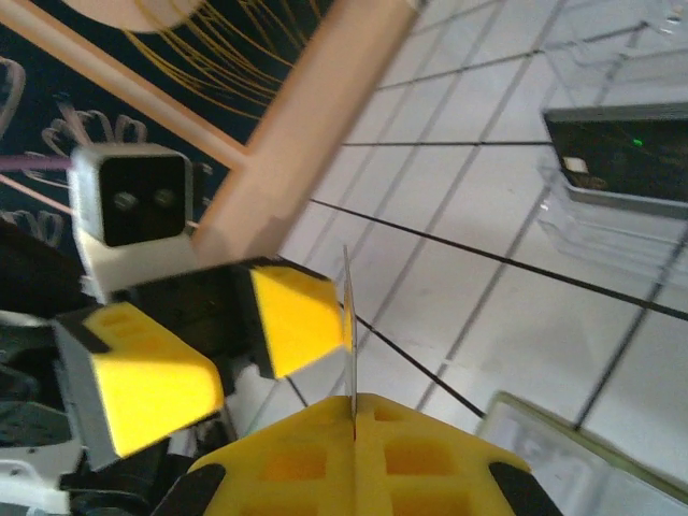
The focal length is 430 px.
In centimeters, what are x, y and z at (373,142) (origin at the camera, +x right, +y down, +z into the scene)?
(4.1, -16.4, 57.9)

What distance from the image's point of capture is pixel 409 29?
676mm

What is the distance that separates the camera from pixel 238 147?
2.239ft

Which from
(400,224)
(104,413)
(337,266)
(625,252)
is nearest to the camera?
(104,413)

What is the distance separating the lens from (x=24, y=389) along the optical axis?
204mm

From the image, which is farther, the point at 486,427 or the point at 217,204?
the point at 217,204

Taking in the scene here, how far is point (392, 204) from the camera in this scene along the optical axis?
1.531 feet

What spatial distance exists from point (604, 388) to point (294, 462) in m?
0.208

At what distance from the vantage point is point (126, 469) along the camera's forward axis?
374mm

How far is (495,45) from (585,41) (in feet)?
0.398

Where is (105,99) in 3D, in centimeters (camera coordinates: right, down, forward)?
(-33.6, -23.1, 59.5)

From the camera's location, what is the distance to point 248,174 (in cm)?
69.9

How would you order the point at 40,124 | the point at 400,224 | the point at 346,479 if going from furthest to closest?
1. the point at 40,124
2. the point at 400,224
3. the point at 346,479

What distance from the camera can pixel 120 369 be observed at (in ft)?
0.423

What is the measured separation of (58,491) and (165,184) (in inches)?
12.27

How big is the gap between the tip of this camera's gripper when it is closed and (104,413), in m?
0.087

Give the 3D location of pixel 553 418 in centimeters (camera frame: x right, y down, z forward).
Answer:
(11.5, 8.6, 23.1)

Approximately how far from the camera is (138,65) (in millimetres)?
602

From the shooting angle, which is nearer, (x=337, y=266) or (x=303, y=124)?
(x=337, y=266)

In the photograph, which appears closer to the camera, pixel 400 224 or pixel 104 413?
pixel 104 413

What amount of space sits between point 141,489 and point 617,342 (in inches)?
15.30

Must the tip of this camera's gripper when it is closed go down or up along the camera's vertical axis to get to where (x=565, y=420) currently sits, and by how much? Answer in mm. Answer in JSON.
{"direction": "down", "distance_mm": 50}

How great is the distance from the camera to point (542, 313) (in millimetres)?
266

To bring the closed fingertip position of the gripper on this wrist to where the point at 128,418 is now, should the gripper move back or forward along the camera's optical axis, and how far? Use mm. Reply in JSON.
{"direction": "forward", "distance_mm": 38}

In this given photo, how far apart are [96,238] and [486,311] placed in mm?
243

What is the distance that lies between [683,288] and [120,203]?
268 mm

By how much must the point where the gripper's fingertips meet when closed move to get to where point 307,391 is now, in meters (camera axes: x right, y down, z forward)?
(-0.038, 0.095, 0.331)
